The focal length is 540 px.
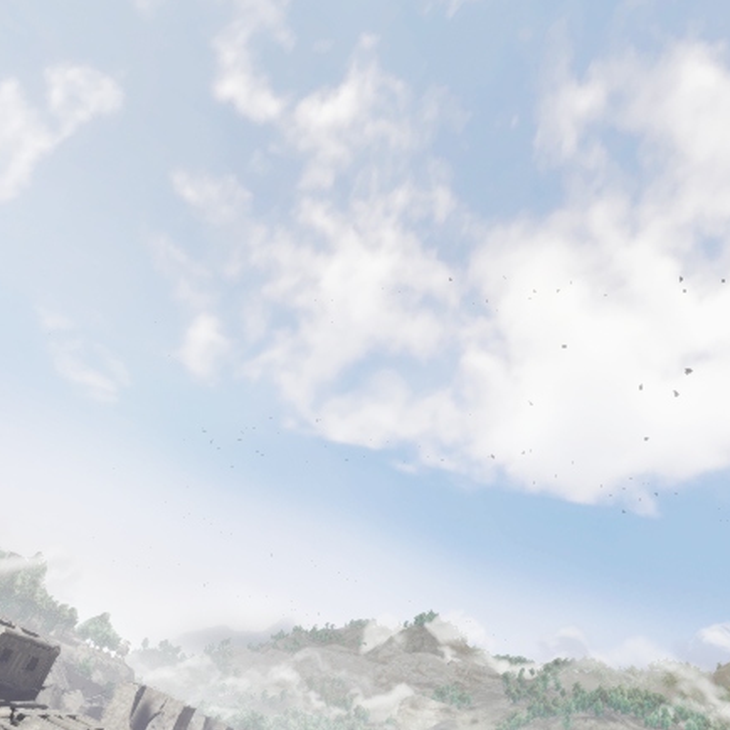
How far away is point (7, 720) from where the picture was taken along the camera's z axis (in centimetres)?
2748

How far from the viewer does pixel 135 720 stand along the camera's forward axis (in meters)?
49.9

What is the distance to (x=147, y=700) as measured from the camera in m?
50.9

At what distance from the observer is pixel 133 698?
46.3 m

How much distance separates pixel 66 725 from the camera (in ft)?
103

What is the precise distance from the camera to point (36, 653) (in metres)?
37.4

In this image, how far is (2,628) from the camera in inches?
1413

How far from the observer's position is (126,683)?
154 feet
